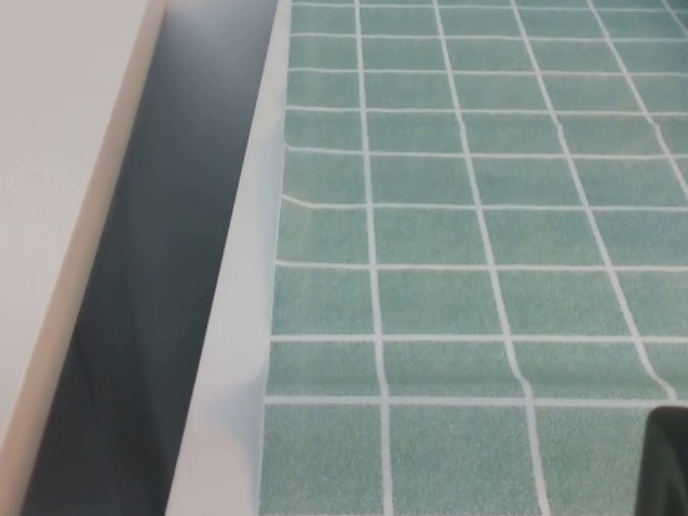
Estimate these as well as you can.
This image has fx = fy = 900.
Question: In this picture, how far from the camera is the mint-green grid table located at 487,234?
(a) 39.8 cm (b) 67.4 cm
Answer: a

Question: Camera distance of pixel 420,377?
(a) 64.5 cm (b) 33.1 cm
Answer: b

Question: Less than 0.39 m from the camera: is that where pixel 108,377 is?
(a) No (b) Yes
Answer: a

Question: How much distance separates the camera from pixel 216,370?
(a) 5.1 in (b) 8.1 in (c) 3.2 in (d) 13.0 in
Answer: d

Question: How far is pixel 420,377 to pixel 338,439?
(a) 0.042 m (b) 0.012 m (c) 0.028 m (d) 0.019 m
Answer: a

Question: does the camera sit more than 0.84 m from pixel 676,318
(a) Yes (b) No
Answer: b

